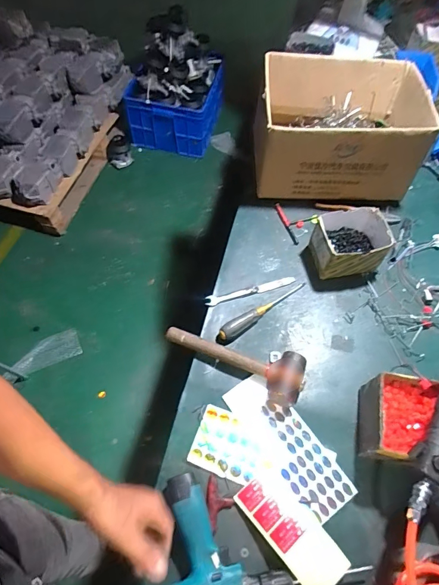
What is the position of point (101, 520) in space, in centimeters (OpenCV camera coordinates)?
(-14.2, 27.4, 43.2)

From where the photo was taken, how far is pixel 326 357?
2.450 feet

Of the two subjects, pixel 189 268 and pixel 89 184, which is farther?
pixel 89 184

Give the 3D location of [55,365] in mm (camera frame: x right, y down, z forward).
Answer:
(-640, 284, 1426)

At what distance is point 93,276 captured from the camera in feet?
5.411

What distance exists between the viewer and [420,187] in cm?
100.6

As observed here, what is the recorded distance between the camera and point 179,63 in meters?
1.747

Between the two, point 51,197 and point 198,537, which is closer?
point 198,537

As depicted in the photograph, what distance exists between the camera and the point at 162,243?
5.828ft

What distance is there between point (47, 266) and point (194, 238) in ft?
2.223

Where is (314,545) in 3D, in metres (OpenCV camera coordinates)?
(0.146, 0.392, 0.556)

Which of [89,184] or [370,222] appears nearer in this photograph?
[370,222]

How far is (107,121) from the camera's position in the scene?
6.489 feet

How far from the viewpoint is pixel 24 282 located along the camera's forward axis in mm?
1617

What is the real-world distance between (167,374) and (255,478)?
2.782 ft

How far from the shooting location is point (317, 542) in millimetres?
558

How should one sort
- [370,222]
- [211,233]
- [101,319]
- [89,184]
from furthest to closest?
[89,184]
[211,233]
[101,319]
[370,222]

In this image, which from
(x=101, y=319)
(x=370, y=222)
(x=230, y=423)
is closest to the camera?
(x=230, y=423)

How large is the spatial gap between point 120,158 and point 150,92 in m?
0.358

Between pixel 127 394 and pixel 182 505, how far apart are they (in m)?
0.882

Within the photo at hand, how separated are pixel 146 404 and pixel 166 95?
148.8cm

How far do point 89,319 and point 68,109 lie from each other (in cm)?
109.4

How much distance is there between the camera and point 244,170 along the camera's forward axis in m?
1.895
